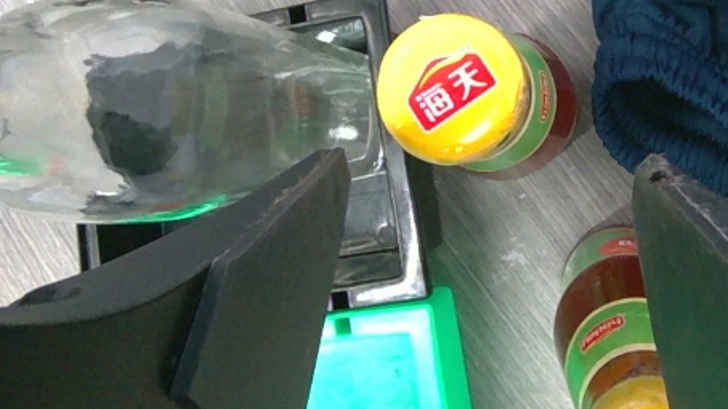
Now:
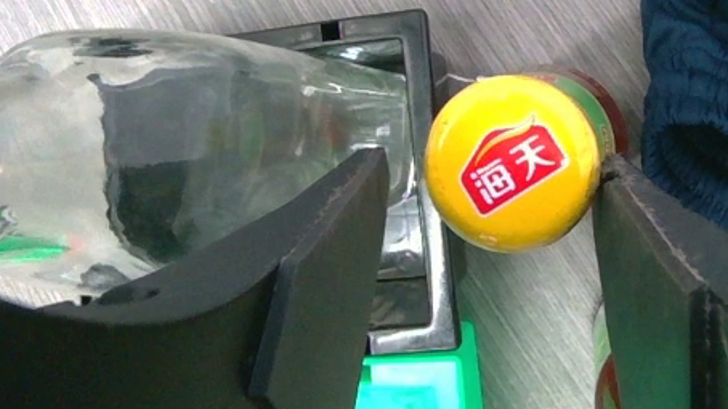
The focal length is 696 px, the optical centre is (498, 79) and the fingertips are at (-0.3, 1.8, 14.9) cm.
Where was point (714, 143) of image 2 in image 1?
[662, 102]
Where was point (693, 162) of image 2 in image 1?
[644, 121]
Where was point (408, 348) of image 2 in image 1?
[384, 301]
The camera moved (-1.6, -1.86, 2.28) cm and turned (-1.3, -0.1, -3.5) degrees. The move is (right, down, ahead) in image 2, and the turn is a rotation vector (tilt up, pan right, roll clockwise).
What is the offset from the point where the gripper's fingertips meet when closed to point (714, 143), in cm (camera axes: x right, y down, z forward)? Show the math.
Match in image 1: (662, 102)
Lens distortion: small
With the camera's turn undone = (662, 102) rotated by (1.3, 0.1, 3.5) degrees = (662, 96)
Disparity in x = 662 - 714 = -52 px
Pixels from centre = 662 - 498 = 164 px
Depth = (focal length * move right - pixels from centre * move ahead) / disparity = (696 * (-1.6) - 164 * 2.28) / (-52) = (-1113.6 - 373.92) / (-52) = -1487.52 / (-52) = 28.6 cm
Right of the camera = (x - centre x) * depth / focal length = (714 - 498) * 28.6 / 696 = 8.9 cm
Down from the camera = (y - centre y) * depth / focal length = (143 - 79) * 28.6 / 696 = 2.6 cm
From the fingertips = (right, down, depth) - fingertips = (8.9, 2.6, 28.6) - (-0.3, 1.8, 14.9) = (9.2, 0.8, 13.7) cm
Would the fingertips close on that exact spot? no
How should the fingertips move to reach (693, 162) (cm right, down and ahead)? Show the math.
Match in image 1: (644, 121)
Lens distortion: small
With the camera's turn undone = (644, 121) rotated by (1.3, 0.1, 3.5) degrees = (643, 114)
Disparity in x = 643 - 693 = -50 px
Pixels from centre = 643 - 498 = 145 px
Depth = (focal length * move right - pixels from centre * move ahead) / disparity = (696 * (-1.6) - 145 * 2.28) / (-50) = (-1113.6 - 330.6) / (-50) = -1444.2 / (-50) = 28.9 cm
Right of the camera = (x - centre x) * depth / focal length = (693 - 498) * 28.9 / 696 = 8.1 cm
Down from the camera = (y - centre y) * depth / focal length = (162 - 79) * 28.9 / 696 = 3.4 cm
From the fingertips = (right, down, depth) - fingertips = (8.1, 3.4, 28.9) - (-0.3, 1.8, 14.9) = (8.4, 1.6, 14.0) cm
Would the fingertips close on that exact spot? no
